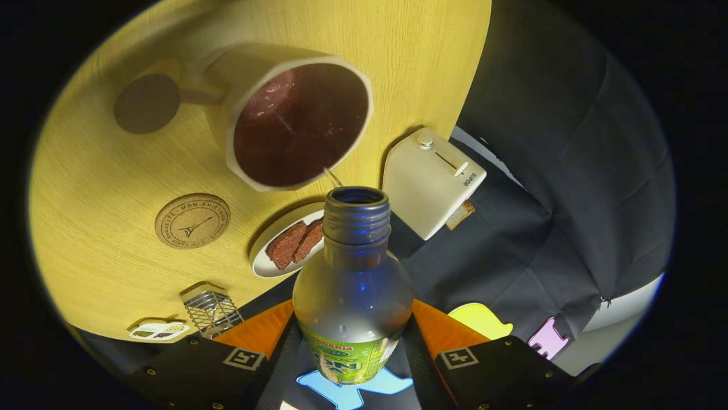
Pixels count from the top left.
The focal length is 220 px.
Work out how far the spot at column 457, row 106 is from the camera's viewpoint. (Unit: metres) Approximately 0.509 meters
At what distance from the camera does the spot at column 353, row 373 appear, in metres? Approximately 0.111 meters
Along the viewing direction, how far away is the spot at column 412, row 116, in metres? Approximately 0.405 meters
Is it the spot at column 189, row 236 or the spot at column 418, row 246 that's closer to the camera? The spot at column 189, row 236
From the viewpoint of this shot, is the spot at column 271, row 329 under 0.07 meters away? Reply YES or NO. NO
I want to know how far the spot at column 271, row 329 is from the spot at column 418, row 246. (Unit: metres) Approximately 0.661 meters
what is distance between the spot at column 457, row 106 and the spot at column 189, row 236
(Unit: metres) Approximately 0.660 meters
